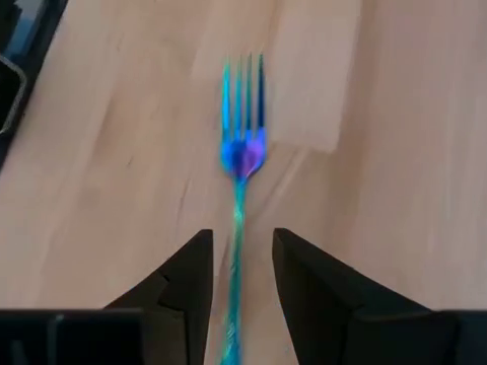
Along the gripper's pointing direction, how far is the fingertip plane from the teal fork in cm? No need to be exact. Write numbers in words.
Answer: eight centimetres
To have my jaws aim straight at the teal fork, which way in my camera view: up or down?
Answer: up
